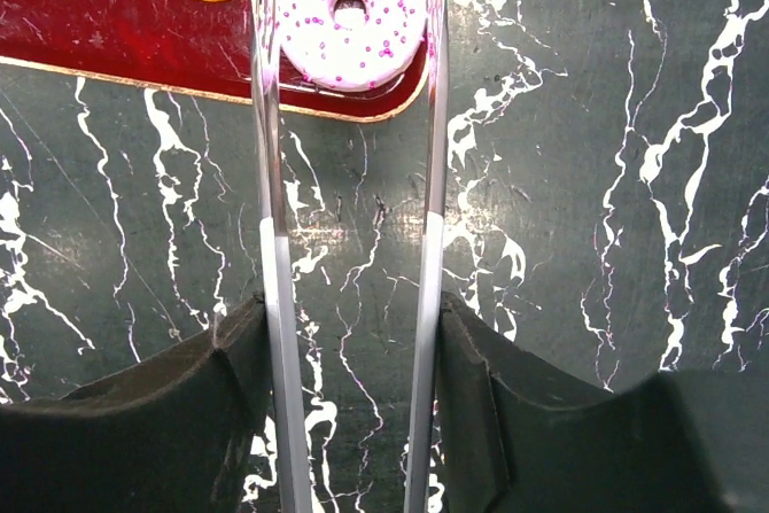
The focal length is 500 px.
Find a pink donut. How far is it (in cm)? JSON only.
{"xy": [349, 54], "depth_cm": 21.3}
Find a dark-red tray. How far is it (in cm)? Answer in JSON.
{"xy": [96, 20], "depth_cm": 23.1}
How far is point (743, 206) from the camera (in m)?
0.28
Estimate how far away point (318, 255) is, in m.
0.28
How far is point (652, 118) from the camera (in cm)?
26.1
